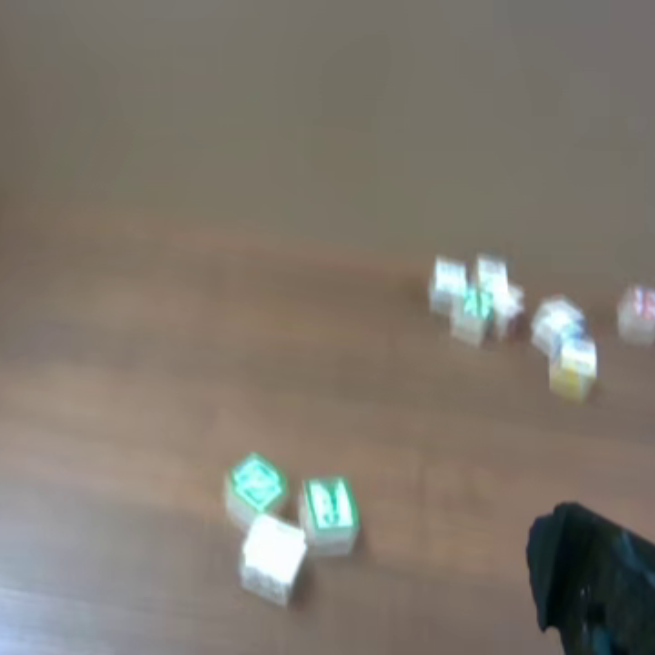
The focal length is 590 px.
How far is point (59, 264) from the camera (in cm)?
59.6
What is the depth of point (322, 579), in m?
0.360
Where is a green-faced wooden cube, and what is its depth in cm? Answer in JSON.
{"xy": [253, 483], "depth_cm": 37.7}
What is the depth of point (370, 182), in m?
0.633
